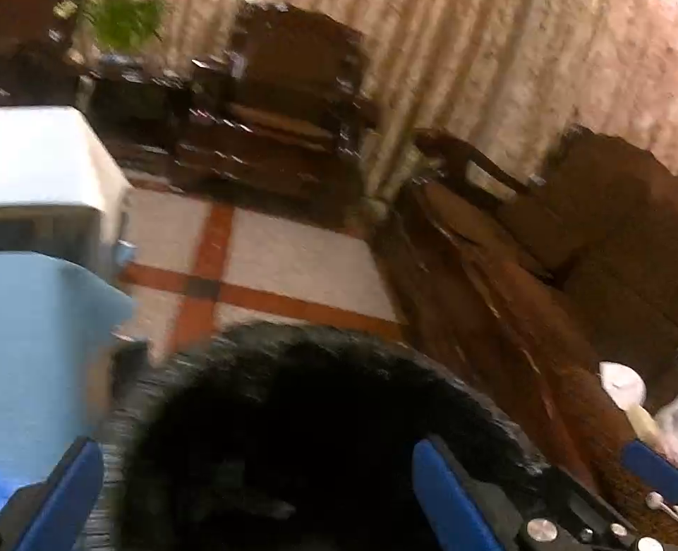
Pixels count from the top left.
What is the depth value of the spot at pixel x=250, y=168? roughly 72.1 in
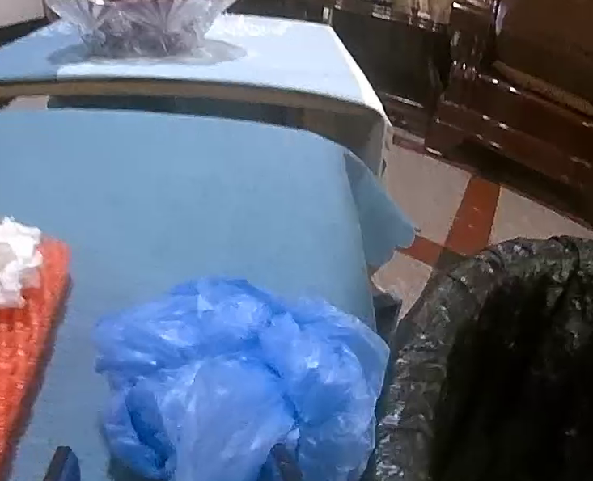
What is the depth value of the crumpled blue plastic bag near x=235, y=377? roughly 4.8 in
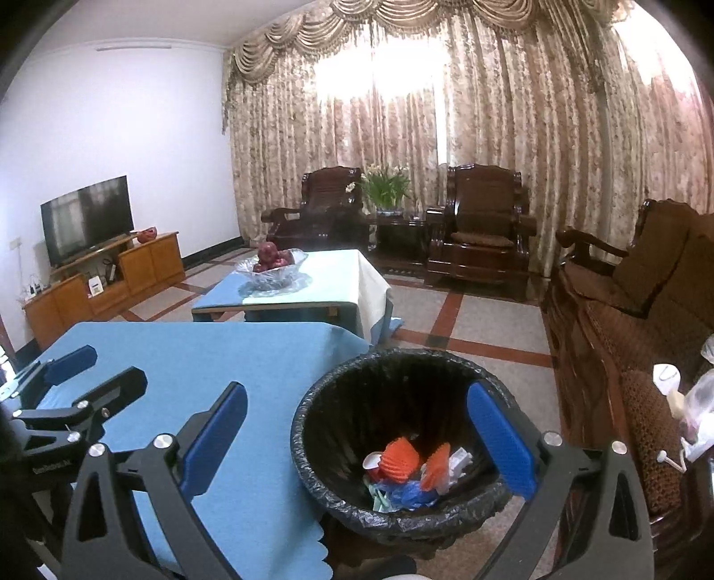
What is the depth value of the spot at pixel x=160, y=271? roughly 100.6 in
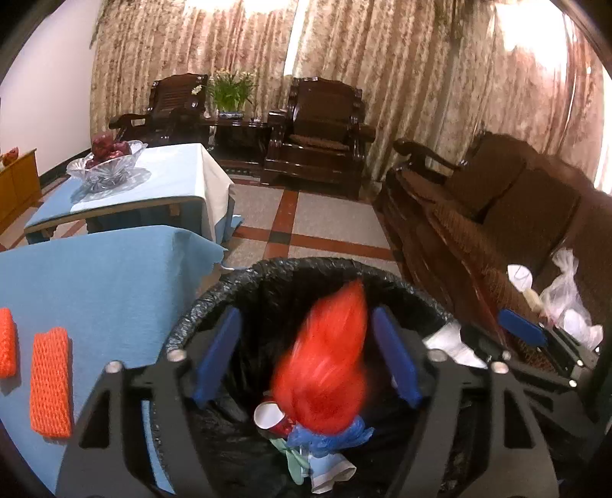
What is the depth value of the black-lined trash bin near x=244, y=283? roughly 9.7 in
